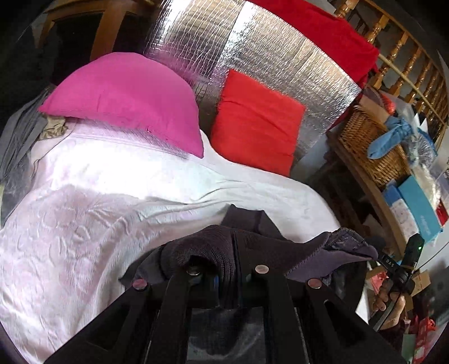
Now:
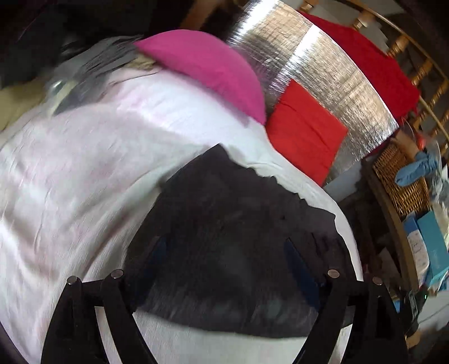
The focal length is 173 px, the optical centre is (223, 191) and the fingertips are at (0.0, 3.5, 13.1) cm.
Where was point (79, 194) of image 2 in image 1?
[62, 313]
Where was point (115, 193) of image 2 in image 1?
[87, 304]
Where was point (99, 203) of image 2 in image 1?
[81, 317]
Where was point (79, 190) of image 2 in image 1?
[60, 309]
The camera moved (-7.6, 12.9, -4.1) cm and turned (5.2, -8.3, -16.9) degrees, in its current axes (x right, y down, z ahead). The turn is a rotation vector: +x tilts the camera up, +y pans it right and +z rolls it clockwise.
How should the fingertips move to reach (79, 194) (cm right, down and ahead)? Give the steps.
In image 1: (62, 313)
Lens distortion: too large to triangulate
Depth by eye ≈ 19.9 cm
Right of the camera ≈ -22.3 cm
Down from the camera ≈ 0.4 cm
From the fingertips = (right, down, depth) − fingertips = (-22.3, 0.4, 19.9) − (0.0, 3.5, 13.1) = (-22.3, -3.1, 6.8) cm
If I closed now, would that point be between the fingertips? no
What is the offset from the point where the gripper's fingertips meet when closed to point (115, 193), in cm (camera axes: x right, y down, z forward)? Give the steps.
In image 1: (87, 304)
Lens distortion: too large to triangulate
Depth by eye ≈ 23.3 cm
Right of the camera ≈ -16.9 cm
Down from the camera ≈ 0.2 cm
From the fingertips = (right, down, depth) − fingertips = (-16.9, 0.2, 23.3) − (0.0, 3.5, 13.1) = (-16.9, -3.3, 10.2) cm
If I closed now, would that point be between the fingertips? no
